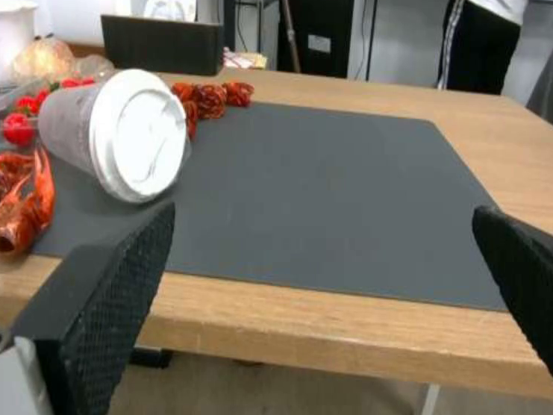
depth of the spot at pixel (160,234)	11.3 cm.
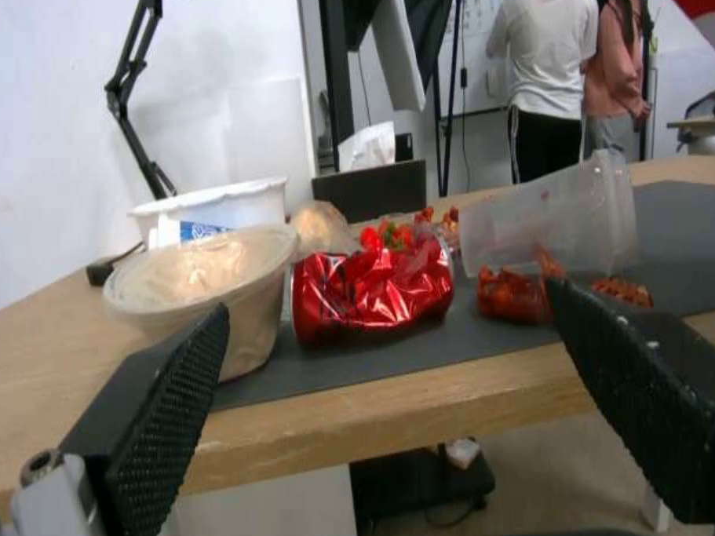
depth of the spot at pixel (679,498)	7.6 cm.
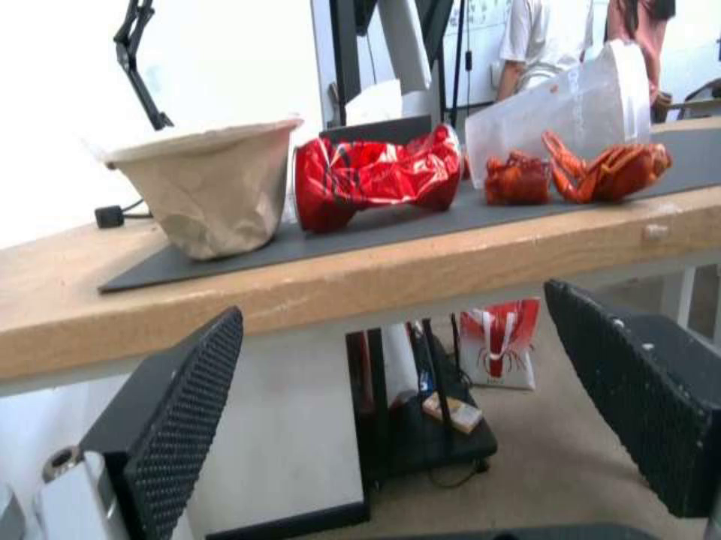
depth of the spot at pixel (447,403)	114.9 cm.
